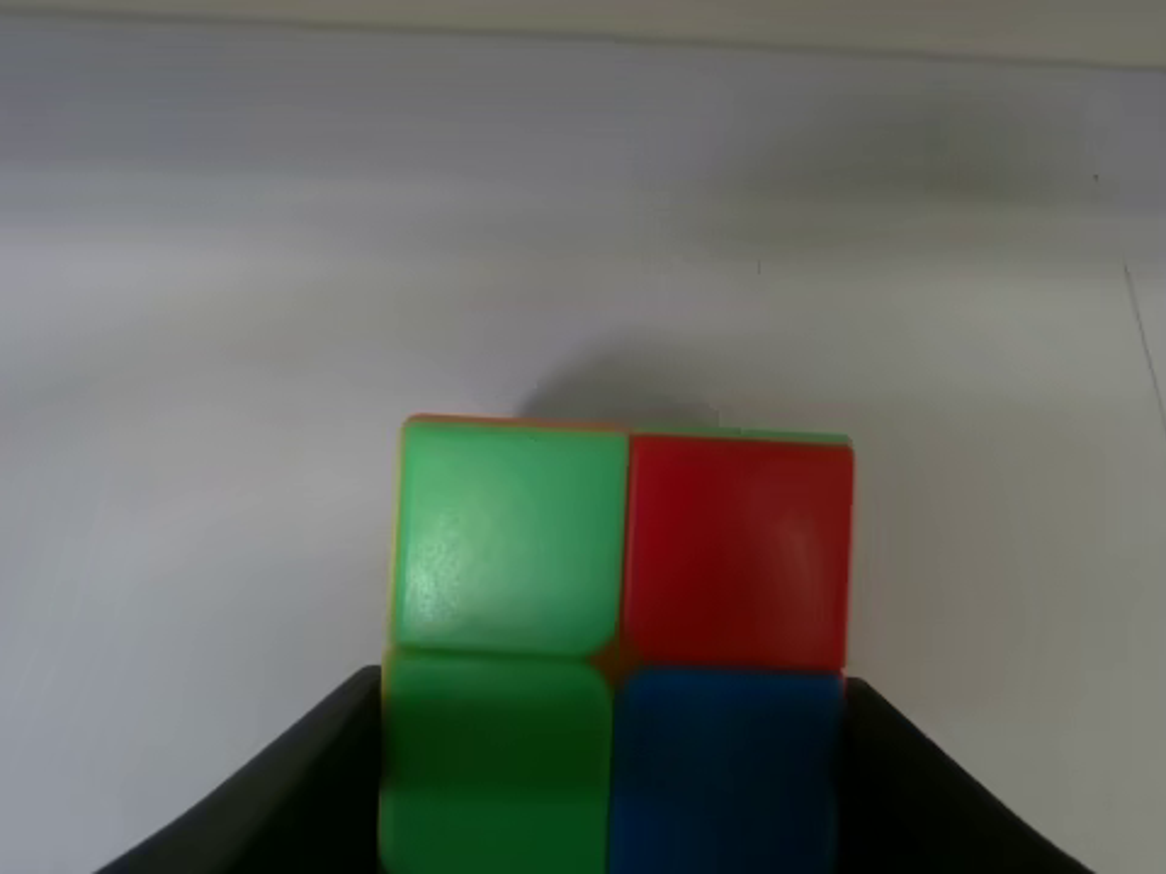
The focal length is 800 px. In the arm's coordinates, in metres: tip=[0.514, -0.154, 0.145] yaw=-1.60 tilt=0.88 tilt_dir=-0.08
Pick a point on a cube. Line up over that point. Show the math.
Cube: pixel (615, 634)
Where the gripper would land: (613, 688)
Gap right in the image ≈ -0.001 m
Gap up in the image ≈ 0.004 m
Image right, in the arm's axes = (cos(yaw), sin(yaw)) = (cos(-1.60), sin(-1.60)) = (-0.029, -1.000)
Image up, in the arm's axes = (-sin(yaw), cos(yaw)) = (1.000, -0.029)
Move = gap right * image right + gap up * image up = -0.001 * (-0.029, -1.000) + 0.004 * (1.000, -0.029) = (0.004, 0.001) m
Target = tip + move = (0.514, -0.154) + (0.004, 0.001) = (0.518, -0.153) m
Distance to move = sqrt(0.004^2 + 0.001^2) = 0.004 m
Lined up already (within 0.02 m)? 0.004 < 0.02, so yes
